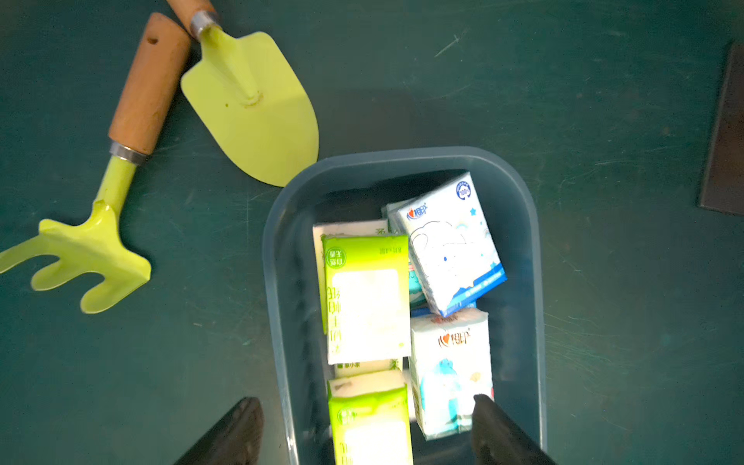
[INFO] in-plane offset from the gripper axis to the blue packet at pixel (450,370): Right: 55mm, down: 59mm
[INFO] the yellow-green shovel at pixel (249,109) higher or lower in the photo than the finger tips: Higher
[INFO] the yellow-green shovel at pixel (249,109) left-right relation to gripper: Left
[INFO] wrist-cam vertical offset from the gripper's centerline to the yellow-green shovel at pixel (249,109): Up: 86mm
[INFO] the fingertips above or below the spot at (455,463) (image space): Above
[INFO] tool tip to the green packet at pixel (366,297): 70mm
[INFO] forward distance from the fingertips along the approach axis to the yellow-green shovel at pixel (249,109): 140mm
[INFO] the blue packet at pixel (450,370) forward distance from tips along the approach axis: 58mm
